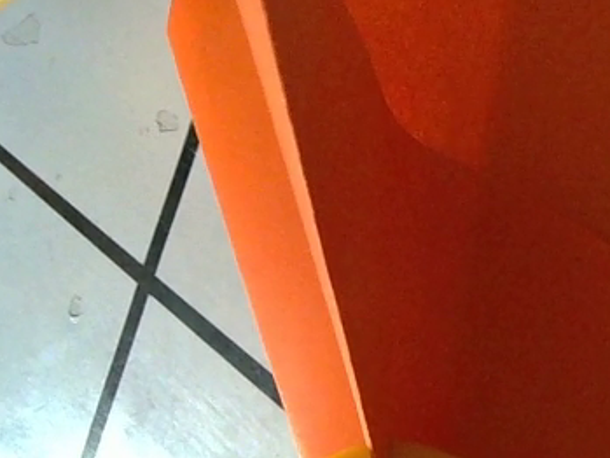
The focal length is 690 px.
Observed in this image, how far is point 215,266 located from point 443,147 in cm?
5.3

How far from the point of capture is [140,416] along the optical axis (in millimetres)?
141

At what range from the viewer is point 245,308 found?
0.403ft

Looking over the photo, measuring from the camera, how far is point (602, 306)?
0.081 meters

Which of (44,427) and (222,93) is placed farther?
(44,427)

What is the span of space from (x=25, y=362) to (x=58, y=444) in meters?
0.021

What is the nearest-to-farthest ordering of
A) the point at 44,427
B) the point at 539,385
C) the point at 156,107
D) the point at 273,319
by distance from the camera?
the point at 539,385, the point at 273,319, the point at 156,107, the point at 44,427

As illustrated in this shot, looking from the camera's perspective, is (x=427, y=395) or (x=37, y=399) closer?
(x=427, y=395)

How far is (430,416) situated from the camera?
0.095 meters

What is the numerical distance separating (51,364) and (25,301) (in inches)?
0.68

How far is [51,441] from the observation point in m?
0.161

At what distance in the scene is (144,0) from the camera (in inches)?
5.49

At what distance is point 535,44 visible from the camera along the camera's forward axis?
84 millimetres

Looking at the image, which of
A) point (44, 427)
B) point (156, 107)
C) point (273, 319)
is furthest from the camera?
point (44, 427)

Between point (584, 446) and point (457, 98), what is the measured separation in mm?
48

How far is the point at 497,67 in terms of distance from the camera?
87mm

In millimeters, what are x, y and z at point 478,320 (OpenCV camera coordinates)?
(23, 12, 91)

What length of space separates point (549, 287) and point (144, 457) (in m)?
0.092

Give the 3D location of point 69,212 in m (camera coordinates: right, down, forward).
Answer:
(-0.051, -0.004, 0.156)

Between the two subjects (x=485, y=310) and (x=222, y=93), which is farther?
(x=222, y=93)

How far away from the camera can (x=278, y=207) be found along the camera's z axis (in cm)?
11.5

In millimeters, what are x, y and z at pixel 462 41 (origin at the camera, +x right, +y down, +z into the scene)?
(21, -25, 89)
